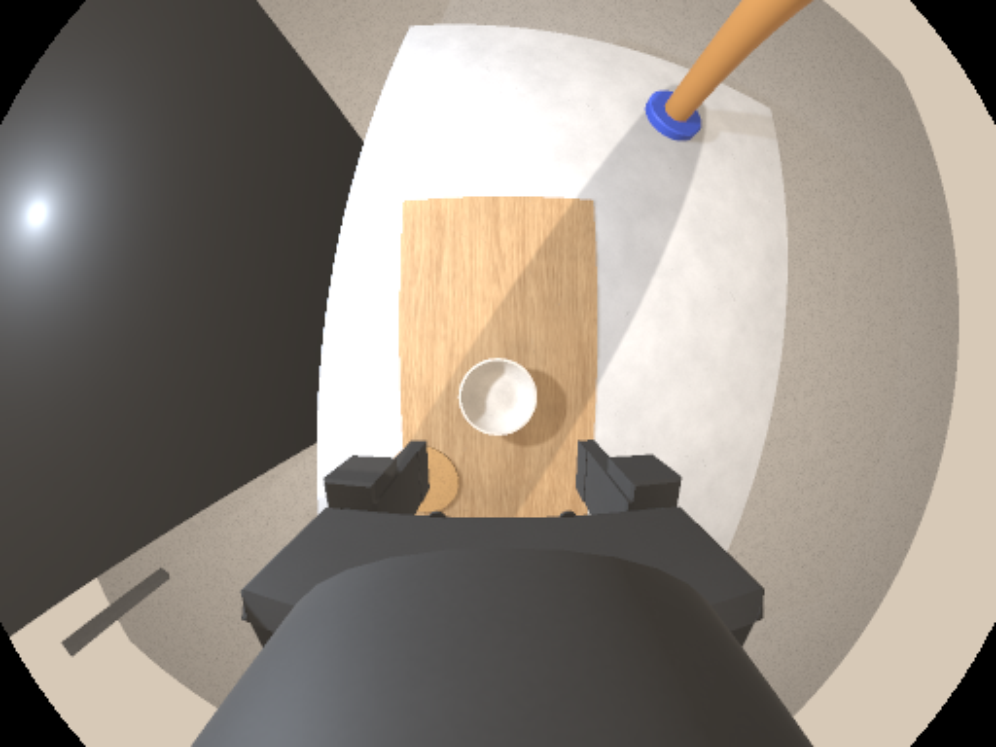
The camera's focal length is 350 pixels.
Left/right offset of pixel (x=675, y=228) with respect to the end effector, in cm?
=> right 23.9 cm
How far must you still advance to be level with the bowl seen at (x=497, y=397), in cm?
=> 27.0 cm
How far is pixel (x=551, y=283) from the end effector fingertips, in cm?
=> 30.8 cm
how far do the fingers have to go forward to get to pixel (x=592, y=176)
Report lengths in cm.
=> 27.2 cm
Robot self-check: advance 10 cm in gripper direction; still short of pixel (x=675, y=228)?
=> yes
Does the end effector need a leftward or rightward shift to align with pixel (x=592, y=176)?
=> right
